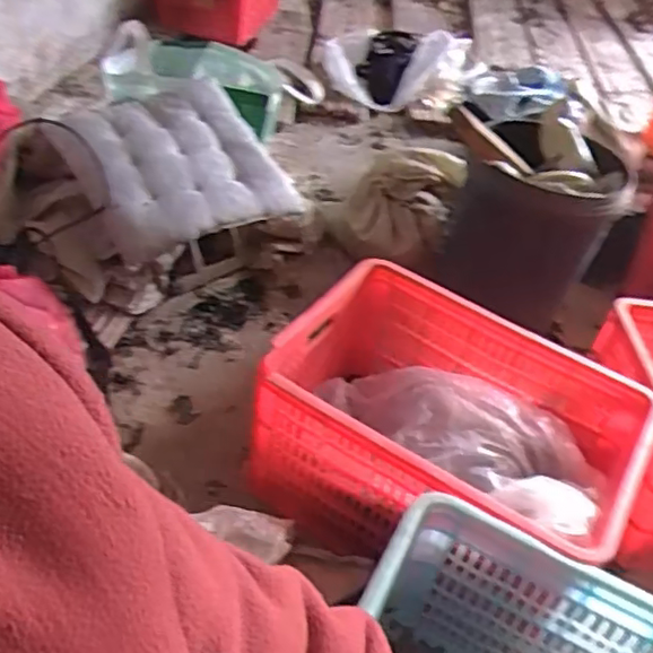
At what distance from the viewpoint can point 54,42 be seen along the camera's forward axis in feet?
6.820

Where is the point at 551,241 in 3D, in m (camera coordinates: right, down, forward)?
(0.478, -0.181, 1.458)

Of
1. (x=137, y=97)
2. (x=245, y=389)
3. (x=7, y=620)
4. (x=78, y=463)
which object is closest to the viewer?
(x=7, y=620)

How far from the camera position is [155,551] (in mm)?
221

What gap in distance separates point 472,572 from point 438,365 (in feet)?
1.394

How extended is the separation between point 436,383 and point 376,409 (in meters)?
0.114

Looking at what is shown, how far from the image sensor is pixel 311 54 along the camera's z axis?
2785 mm

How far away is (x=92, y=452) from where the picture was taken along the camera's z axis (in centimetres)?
21.0

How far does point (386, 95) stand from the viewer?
256.3 centimetres

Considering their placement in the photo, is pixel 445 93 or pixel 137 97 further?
pixel 445 93

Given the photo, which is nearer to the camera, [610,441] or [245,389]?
[610,441]

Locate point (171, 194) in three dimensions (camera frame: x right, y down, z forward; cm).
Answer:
(-31.3, -26.6, 138.6)

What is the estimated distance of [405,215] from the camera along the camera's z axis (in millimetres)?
1694

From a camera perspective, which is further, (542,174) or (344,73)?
(344,73)

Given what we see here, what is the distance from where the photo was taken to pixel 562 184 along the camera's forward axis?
141.3 cm

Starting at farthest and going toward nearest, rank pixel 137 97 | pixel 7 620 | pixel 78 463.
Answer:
pixel 137 97 > pixel 78 463 > pixel 7 620

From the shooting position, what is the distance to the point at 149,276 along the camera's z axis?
4.949 ft

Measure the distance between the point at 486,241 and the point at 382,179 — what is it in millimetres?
299

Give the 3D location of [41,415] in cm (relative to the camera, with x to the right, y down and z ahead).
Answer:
(-8.5, 2.6, 20.4)

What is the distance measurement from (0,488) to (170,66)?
1.754 metres

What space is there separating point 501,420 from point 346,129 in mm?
1599

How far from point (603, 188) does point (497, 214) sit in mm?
219

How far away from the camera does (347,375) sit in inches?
51.77
